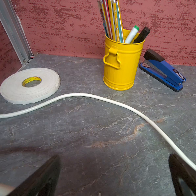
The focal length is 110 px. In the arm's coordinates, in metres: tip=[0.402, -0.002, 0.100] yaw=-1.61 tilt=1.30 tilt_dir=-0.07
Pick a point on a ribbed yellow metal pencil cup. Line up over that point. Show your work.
Ribbed yellow metal pencil cup: pixel (121, 67)
Where the gripper would land: (108, 185)
Offset right in the image: about 0.020 m
Offset up in the image: about 0.193 m
Image right, in the arm's axes = (cos(yaw), sin(yaw)) = (cos(-1.61), sin(-1.61)) = (-0.039, -0.999)
Image up, in the arm's axes = (-sin(yaw), cos(yaw)) = (0.999, -0.039)
Move = offset right * image right + offset up * image up = 0.020 * (-0.039, -0.999) + 0.193 * (0.999, -0.039) = (0.192, -0.028) m
Target = tip + move = (0.402, -0.002) + (0.192, -0.028) = (0.594, -0.030) m
Distance to move = sqrt(0.192^2 + (-0.028)^2) = 0.194 m
Lined up already (within 0.02 m)? 0.194 >= 0.02, so no
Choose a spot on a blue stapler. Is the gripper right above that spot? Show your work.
Blue stapler: pixel (163, 71)
Where the gripper would land: (108, 185)
Offset right in the image: about 0.154 m
Offset up in the image: about 0.252 m
Image right, in the arm's axes = (cos(yaw), sin(yaw)) = (cos(-1.61), sin(-1.61)) = (-0.039, -0.999)
Image up, in the arm's axes = (-sin(yaw), cos(yaw)) = (0.999, -0.039)
Move = offset right * image right + offset up * image up = 0.154 * (-0.039, -0.999) + 0.252 * (0.999, -0.039) = (0.246, -0.164) m
Target = tip + move = (0.402, -0.002) + (0.246, -0.164) = (0.648, -0.166) m
Distance to move = sqrt(0.246^2 + (-0.164)^2) = 0.296 m
Lined up (within 0.02 m)? 0.296 >= 0.02, so no
